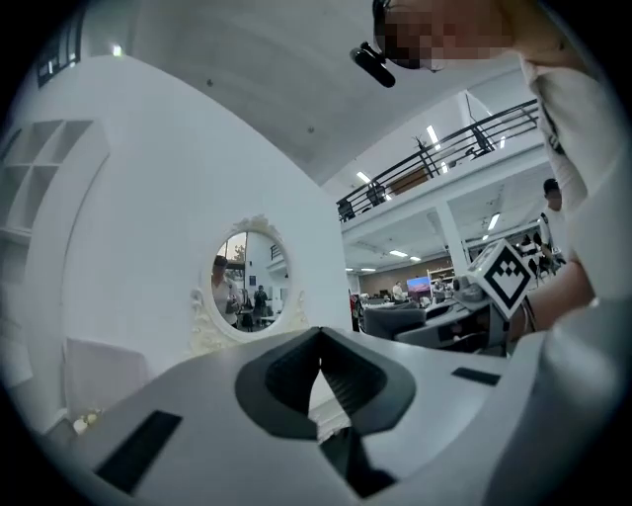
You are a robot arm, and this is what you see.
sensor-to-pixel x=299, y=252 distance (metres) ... 1.01
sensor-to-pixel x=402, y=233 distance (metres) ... 3.55
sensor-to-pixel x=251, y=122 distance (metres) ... 3.27
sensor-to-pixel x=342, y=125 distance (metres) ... 3.15
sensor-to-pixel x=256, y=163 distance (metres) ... 0.97
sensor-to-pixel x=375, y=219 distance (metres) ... 3.01
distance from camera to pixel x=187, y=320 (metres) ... 0.51
